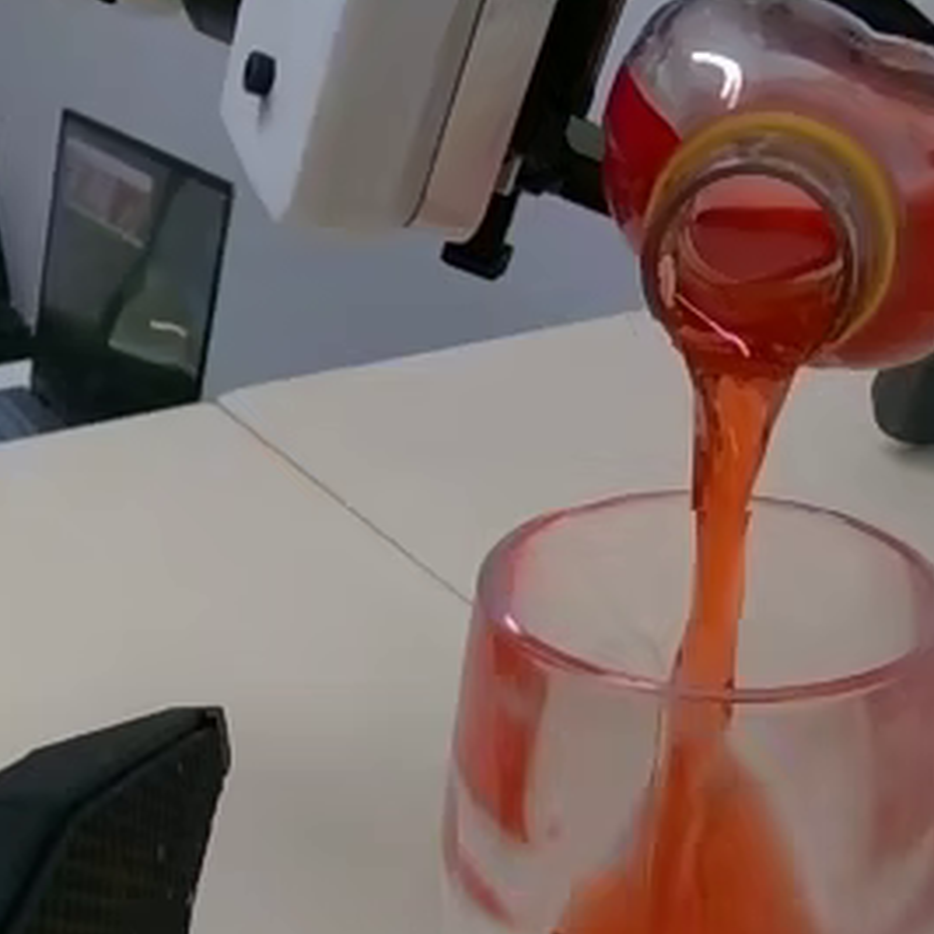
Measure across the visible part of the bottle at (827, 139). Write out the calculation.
True size ~ 4.4 cm
Edge pixels: (827, 5), (827, 365)
Size in pixels = 365 - 5 = 360 px
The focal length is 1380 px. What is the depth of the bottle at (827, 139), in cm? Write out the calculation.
Distance from the camera = focal length * true size / size in pixels = 1380 * 4.4 / 360 = 16.9 cm
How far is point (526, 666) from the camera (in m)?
0.16
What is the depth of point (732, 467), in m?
0.17
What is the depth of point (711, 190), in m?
0.16
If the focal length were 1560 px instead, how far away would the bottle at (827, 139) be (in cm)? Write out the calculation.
Distance from the camera = focal length * true size / size in pixels = 1560 * 4.4 / 360 = 19.1 cm
